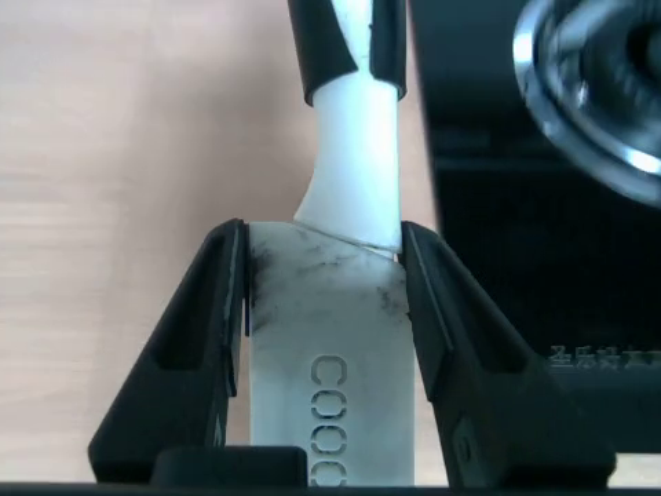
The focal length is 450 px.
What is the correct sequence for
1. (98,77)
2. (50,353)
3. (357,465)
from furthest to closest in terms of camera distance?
(98,77)
(50,353)
(357,465)

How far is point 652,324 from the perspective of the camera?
1.012ft

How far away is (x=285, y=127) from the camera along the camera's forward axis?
347 millimetres

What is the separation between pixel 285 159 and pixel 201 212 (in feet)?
0.246

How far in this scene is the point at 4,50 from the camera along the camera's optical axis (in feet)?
1.167

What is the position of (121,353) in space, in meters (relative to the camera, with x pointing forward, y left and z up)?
(0.268, 0.130, -0.066)

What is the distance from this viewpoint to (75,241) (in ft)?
0.966

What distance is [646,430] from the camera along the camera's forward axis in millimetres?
283

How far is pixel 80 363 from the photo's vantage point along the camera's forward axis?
0.865ft

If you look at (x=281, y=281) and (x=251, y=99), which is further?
(x=251, y=99)

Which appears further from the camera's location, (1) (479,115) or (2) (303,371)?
(1) (479,115)

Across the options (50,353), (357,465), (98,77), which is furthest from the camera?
(98,77)

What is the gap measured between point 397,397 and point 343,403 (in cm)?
1.6

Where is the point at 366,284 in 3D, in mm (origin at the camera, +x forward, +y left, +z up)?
(135, -10, -11)

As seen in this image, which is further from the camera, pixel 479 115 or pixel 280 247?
pixel 479 115

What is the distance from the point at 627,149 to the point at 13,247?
0.444 metres

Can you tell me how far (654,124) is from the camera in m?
0.346

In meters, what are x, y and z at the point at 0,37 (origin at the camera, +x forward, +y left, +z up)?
(0.360, 0.286, 0.183)

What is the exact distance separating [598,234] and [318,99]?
270 mm

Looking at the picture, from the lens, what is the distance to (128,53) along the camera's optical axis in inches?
14.37

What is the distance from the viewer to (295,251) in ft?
0.447

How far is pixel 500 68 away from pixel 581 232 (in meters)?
0.145

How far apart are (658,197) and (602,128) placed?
63 mm
